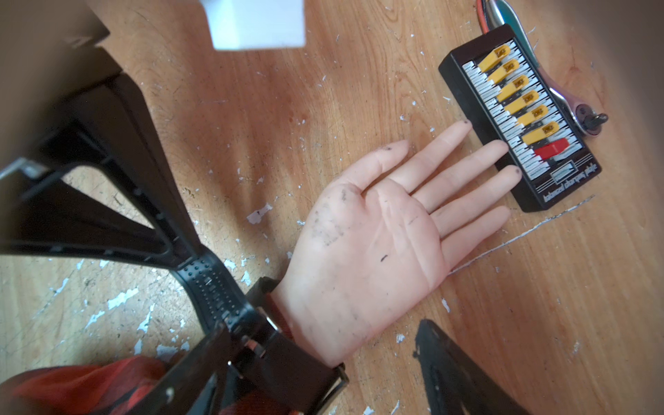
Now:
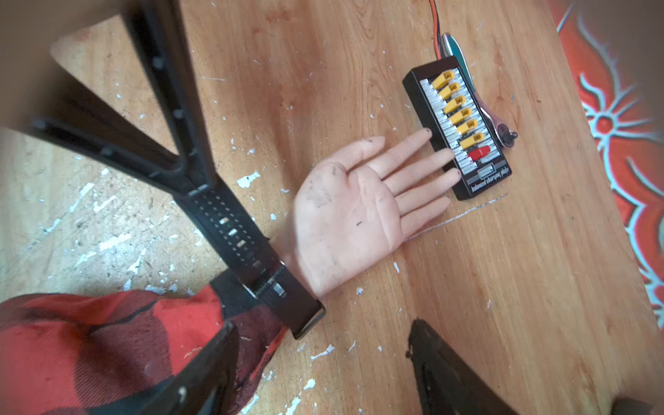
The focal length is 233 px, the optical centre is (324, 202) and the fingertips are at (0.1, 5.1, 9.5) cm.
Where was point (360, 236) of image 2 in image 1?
[387, 275]
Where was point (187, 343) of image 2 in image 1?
out of view
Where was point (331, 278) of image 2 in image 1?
[351, 337]
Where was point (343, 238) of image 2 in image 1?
[363, 281]
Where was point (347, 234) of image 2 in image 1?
[368, 275]
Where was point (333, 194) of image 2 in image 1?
[345, 225]
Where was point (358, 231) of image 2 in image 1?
[383, 269]
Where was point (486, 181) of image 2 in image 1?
[564, 185]
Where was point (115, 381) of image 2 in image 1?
out of view
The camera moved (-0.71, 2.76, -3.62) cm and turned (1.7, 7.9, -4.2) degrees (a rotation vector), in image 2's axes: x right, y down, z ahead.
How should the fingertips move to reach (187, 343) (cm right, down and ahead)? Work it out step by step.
Same point in image 1: out of view, so can't triangulate
Estimated depth ≈ 11.9 cm
Right of the camera ≈ -7.0 cm
Down from the camera ≈ 6.7 cm
Offset = (right, down, depth) − fingertips = (-7.0, 6.7, 11.9) − (0.1, 5.1, 9.5) = (-7.1, 1.6, 2.4) cm
Between the fingers? no
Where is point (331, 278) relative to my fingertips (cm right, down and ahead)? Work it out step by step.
Same point in image 1: (351, 337)
Lens distortion: small
Without the rotation = (351, 337) rotated by (-1.7, -7.9, 4.2) degrees = (309, 346)
Parallax in y = 346 − 278 = 68 px
Pixels from centre = 346 − 202 = 144 px
Depth = (focal length × move down − pixels from centre × move ahead) ÷ parallax = (233 × 2.76 − 144 × (-3.62)) ÷ 68 = (643.08 − (-521.28)) ÷ 68 = 1164.36 ÷ 68 = 17.1 cm
Right of the camera ≈ 0.5 cm
Down from the camera ≈ 5.2 cm
Offset = (right, down, depth) − fingertips = (0.5, 5.2, 17.1) − (0.1, 5.1, 9.5) = (0.4, 0.1, 7.6) cm
Between the fingers? no
